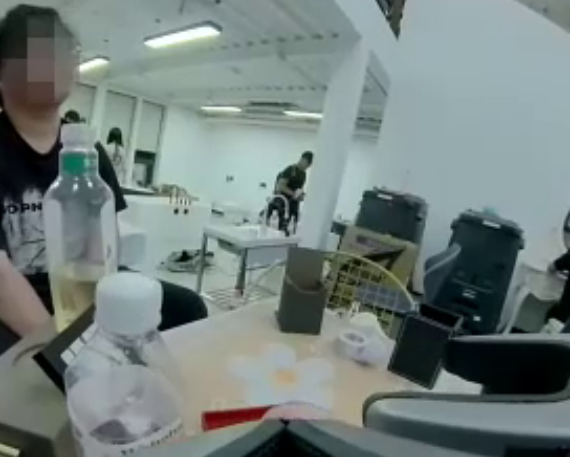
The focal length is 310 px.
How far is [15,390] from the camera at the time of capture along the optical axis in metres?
0.209

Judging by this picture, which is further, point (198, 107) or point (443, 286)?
point (198, 107)

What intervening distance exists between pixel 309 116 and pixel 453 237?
3514 mm

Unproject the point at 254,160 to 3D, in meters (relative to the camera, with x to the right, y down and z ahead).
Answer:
(-0.544, -1.237, 5.677)

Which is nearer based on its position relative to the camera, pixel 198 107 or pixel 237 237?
pixel 237 237

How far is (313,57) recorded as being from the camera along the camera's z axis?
345.4 centimetres

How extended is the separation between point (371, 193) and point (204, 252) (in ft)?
4.857

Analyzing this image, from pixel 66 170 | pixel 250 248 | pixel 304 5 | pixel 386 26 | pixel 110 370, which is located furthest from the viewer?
pixel 386 26

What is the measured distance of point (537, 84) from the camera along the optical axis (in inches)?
97.47

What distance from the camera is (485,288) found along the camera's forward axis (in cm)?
220.9

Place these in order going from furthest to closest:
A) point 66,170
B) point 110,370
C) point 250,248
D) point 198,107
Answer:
point 198,107 > point 250,248 > point 66,170 > point 110,370

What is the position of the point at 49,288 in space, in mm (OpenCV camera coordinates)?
(-580, 134, 659)

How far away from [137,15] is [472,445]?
160.21 inches

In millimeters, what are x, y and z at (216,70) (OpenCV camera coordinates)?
(-981, -2336, 4406)

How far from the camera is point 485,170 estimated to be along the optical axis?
8.865ft

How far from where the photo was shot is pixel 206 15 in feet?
9.758

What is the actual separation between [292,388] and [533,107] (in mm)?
3429

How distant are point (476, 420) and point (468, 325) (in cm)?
267.6

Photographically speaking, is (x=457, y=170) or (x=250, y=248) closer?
(x=250, y=248)

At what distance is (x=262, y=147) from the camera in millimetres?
5680

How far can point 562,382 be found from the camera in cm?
12.6

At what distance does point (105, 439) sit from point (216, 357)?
0.350 m

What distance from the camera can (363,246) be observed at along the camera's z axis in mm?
2498
